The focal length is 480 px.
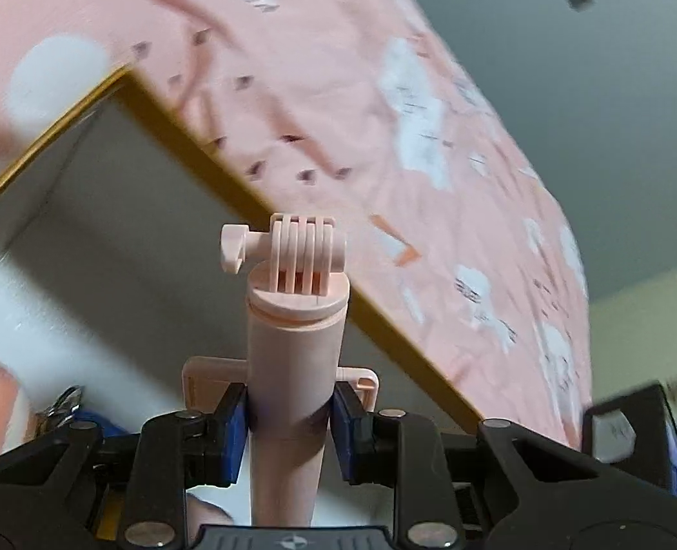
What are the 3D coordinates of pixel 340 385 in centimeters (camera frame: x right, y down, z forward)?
(0.1, 3.1, 13.4)

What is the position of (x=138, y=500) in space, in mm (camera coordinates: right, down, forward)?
(-30, 35, 63)

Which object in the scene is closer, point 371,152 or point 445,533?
point 445,533

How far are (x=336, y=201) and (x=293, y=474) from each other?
247 millimetres

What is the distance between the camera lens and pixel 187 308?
0.235 meters

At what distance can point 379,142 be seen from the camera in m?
0.456

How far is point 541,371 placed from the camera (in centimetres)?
68.0

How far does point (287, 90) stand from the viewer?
349 millimetres

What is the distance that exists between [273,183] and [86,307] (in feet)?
0.471

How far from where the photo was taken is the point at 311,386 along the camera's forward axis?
12.0cm

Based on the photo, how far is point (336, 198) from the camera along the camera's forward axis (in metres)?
0.354

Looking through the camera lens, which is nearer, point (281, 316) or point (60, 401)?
point (281, 316)

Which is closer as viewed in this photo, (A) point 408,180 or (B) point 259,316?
(B) point 259,316

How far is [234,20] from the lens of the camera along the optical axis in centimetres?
32.5

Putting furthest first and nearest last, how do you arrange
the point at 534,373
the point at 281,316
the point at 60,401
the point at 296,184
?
1. the point at 534,373
2. the point at 296,184
3. the point at 60,401
4. the point at 281,316

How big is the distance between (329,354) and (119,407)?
0.132m

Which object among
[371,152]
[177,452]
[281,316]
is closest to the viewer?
[177,452]

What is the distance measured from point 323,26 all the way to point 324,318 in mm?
413

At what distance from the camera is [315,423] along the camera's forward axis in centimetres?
12.8

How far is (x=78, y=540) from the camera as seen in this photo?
4.9cm

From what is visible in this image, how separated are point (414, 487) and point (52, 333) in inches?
7.04

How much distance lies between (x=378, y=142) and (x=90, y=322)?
0.336m

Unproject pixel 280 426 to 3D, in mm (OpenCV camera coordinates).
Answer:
(-15, 41, 124)
